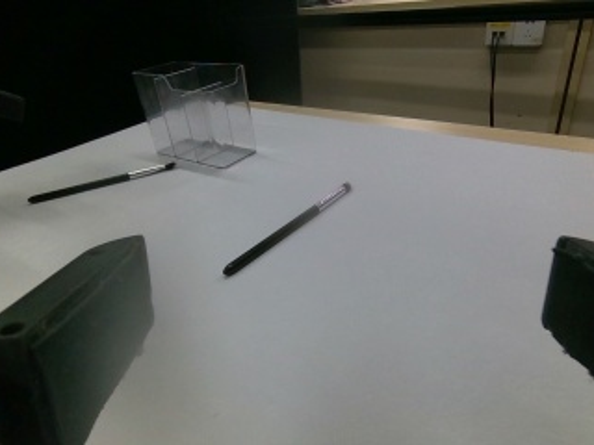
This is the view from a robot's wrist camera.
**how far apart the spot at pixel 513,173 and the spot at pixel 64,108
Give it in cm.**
82.6

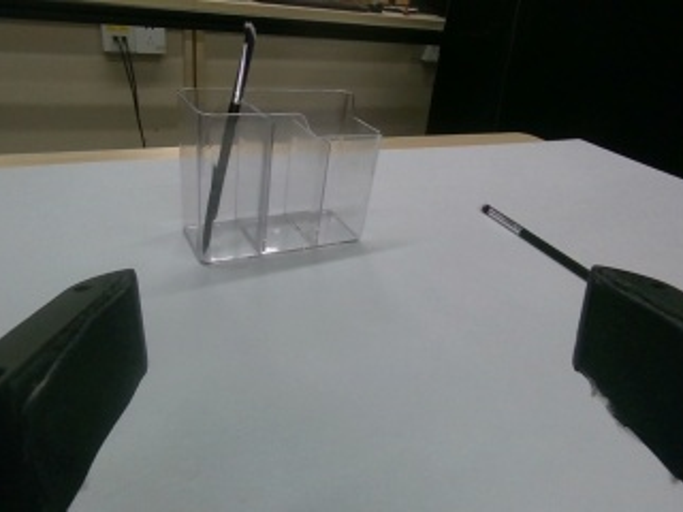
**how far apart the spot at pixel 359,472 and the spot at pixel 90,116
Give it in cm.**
144.9

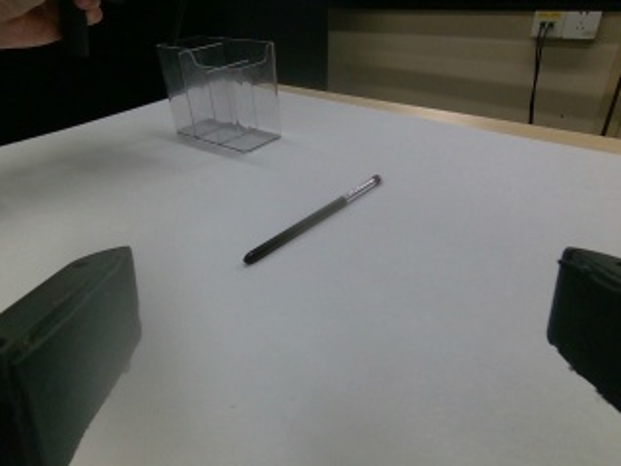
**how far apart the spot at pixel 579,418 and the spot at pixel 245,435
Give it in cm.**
14.1

